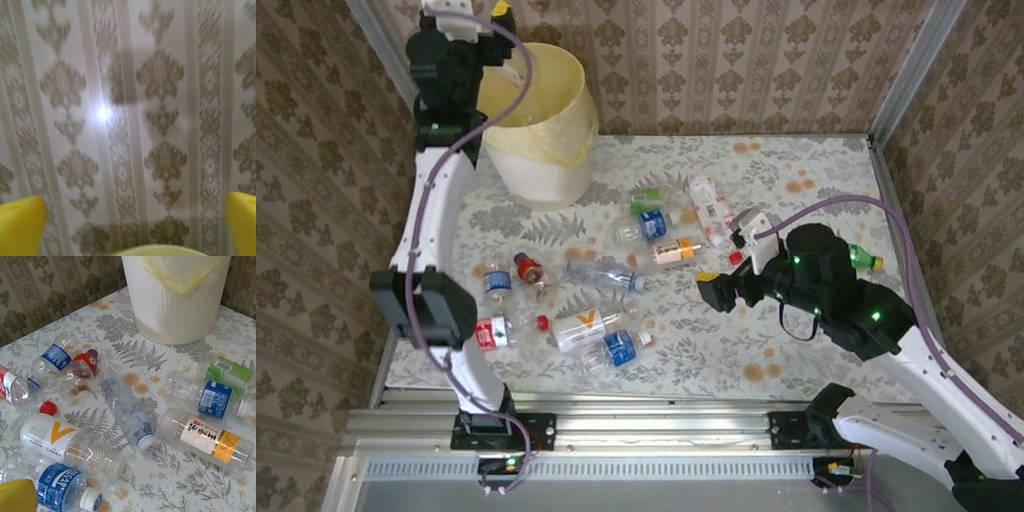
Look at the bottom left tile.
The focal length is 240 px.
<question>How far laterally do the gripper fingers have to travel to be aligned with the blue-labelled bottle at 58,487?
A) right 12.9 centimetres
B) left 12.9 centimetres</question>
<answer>B)</answer>
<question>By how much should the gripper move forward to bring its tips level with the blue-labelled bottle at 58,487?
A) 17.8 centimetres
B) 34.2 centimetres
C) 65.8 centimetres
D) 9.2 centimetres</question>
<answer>A)</answer>
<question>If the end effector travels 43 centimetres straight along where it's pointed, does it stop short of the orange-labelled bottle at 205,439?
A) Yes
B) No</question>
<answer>B)</answer>
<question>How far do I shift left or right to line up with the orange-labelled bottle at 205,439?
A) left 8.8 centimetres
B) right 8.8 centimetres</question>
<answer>B)</answer>
